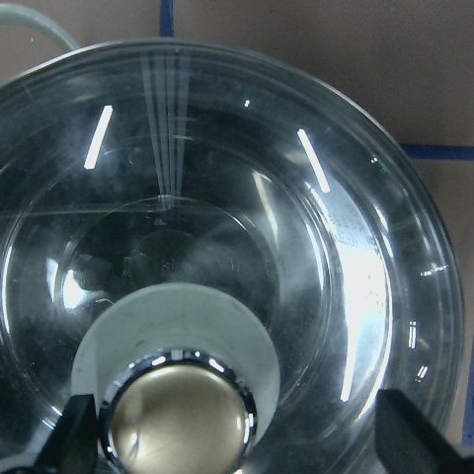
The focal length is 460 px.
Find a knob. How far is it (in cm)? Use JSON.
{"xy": [180, 420], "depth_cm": 12.7}
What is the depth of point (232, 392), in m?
0.127
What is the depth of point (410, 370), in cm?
20.6
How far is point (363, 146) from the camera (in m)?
0.184
